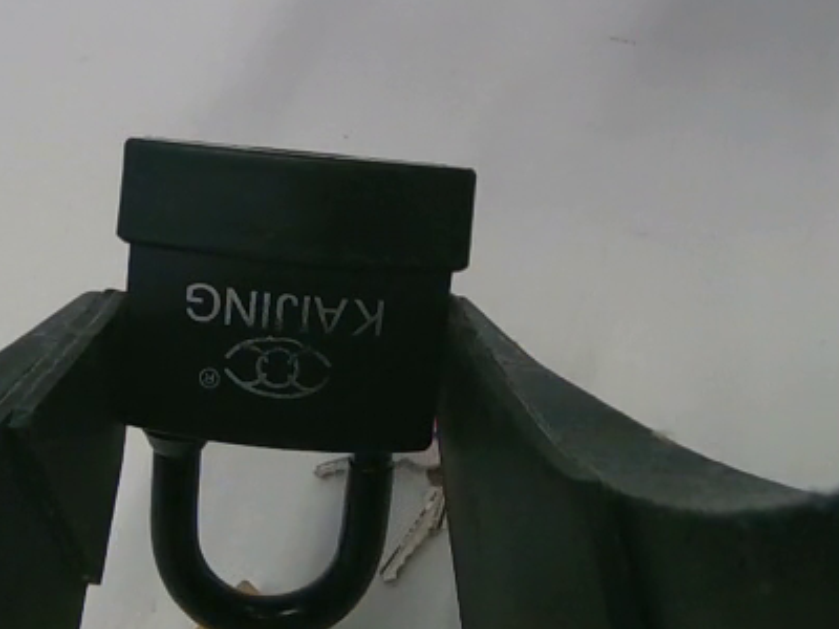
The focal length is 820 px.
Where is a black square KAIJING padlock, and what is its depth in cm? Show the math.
Position in the image: (288, 305)
Edges: (129, 285), (445, 315)
Apparent size = √((445 − 129)² + (315 − 285)²) = 317 px
Actual size ≈ 5.0 cm
Depth = focal length × actual size ÷ apparent size = 820 × 5.0 ÷ 317 = 12.9 cm
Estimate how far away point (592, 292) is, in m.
0.254
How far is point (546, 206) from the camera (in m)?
0.277
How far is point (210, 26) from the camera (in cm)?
38.0
